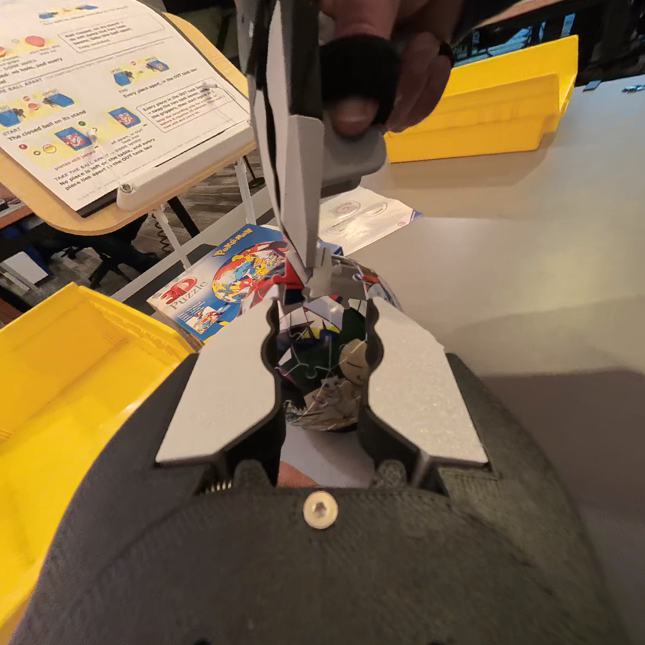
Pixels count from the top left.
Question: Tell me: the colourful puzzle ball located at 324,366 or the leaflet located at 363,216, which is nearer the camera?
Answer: colourful puzzle ball

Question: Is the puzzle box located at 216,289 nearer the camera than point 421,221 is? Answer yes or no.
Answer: yes

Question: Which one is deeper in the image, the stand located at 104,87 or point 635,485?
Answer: stand located at 104,87

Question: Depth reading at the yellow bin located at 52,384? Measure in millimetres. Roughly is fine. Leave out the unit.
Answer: 365

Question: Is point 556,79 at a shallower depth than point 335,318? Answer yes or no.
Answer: no

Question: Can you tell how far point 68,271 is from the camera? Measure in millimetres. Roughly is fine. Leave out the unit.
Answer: 3025

